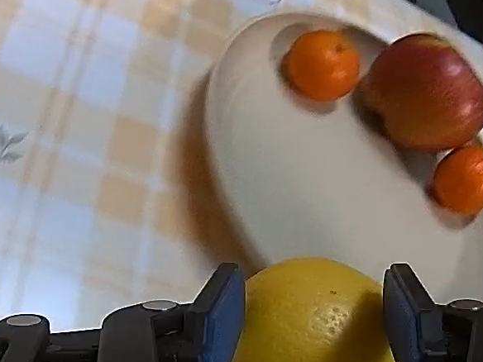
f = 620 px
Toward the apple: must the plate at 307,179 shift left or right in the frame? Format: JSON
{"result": "right"}
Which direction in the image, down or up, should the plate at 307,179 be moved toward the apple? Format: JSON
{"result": "up"}
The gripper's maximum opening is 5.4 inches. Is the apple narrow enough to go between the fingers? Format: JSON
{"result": true}
